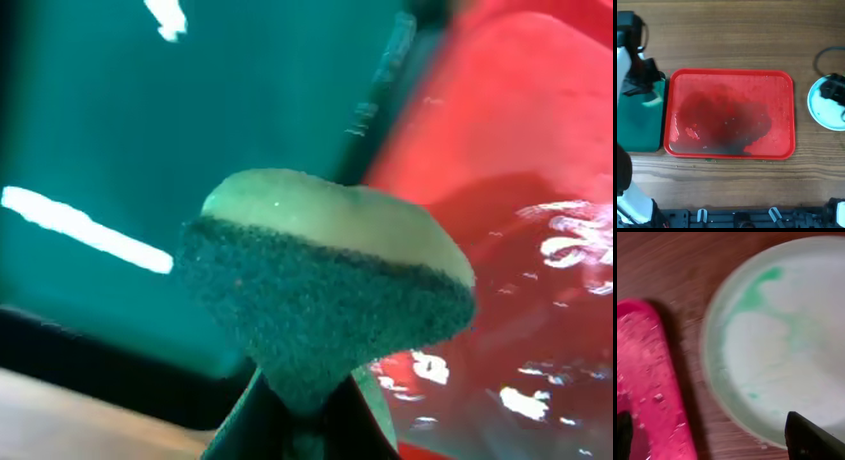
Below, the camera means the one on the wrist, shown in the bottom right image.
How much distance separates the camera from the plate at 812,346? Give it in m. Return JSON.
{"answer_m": 0.207}

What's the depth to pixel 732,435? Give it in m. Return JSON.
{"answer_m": 0.234}

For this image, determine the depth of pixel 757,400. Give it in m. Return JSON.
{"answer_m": 0.221}

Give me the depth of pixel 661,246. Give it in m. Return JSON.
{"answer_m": 0.246}

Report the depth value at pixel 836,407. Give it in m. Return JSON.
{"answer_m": 0.205}

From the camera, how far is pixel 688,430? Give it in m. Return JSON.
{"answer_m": 0.244}

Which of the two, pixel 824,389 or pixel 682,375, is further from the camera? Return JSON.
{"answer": "pixel 682,375"}

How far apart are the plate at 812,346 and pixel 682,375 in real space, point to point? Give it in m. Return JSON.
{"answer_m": 0.147}

